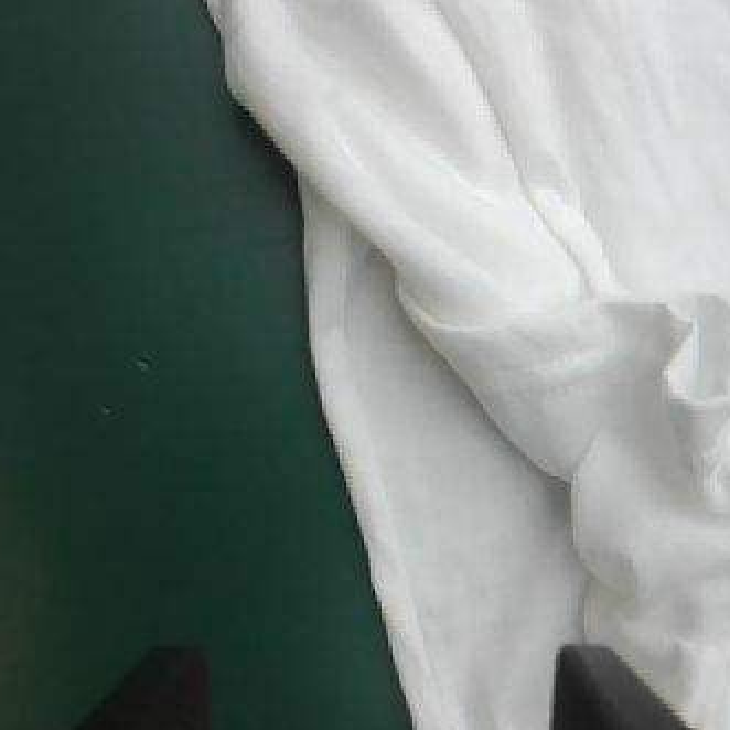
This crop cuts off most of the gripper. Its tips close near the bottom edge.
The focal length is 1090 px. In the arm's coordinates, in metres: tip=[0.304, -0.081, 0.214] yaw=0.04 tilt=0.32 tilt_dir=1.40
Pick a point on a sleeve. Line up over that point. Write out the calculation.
Sleeve: pixel (395, 78)
Going straight down, the gripper lands at: (346, 546)
Gap right in the image: about 0.015 m
Gap up in the image: about 0.106 m
Image right, in the arm's axes = (cos(yaw), sin(yaw)) = (cos(0.04), sin(0.04)) = (0.999, 0.040)
Image up, in the arm's axes = (-sin(yaw), cos(yaw)) = (-0.040, 0.999)
Move = gap right * image right + gap up * image up = 0.015 * (0.999, 0.040) + 0.106 * (-0.040, 0.999) = (0.011, 0.106) m
Goal = tip + move = (0.304, -0.081) + (0.011, 0.106) = (0.315, 0.025) m
Distance to move = sqrt(0.011^2 + 0.106^2) = 0.107 m
Lined up already (within 0.02 m)? 0.107 >= 0.02, so no
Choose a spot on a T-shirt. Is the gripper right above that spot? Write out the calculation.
T-shirt: pixel (700, 259)
Going straight down, the gripper lands at: (346, 546)
Gap right in the image: about 0.085 m
Gap up in the image: about 0.065 m
Image right, in the arm's axes = (cos(yaw), sin(yaw)) = (cos(0.04), sin(0.04)) = (0.999, 0.040)
Image up, in the arm's axes = (-sin(yaw), cos(yaw)) = (-0.040, 0.999)
Move = gap right * image right + gap up * image up = 0.085 * (0.999, 0.040) + 0.065 * (-0.040, 0.999) = (0.082, 0.068) m
Goal = tip + move = (0.304, -0.081) + (0.082, 0.068) = (0.386, -0.013) m
Distance to move = sqrt(0.082^2 + 0.068^2) = 0.107 m
Lined up (within 0.02 m)? 0.107 >= 0.02, so no
